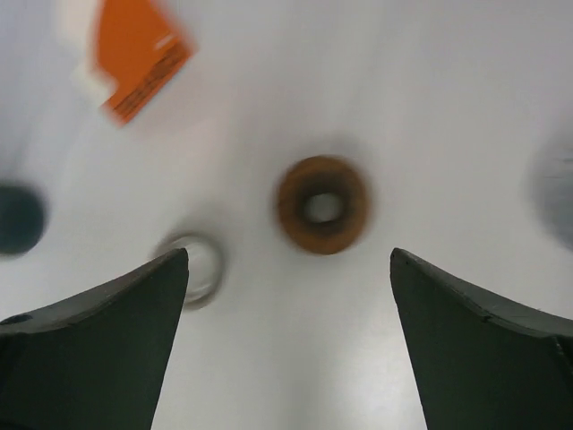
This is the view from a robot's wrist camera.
Compared with the jaws, is the orange-and-white filter box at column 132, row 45 on the left or the right? Answer in a sentence.
Relative to my fingers, the orange-and-white filter box is on my left.
How far must I push the gripper forward so the fingertips line up with the orange-and-white filter box? Answer in a sentence.
Along where the gripper points, the separation between its tips and the orange-and-white filter box is 27.1cm.
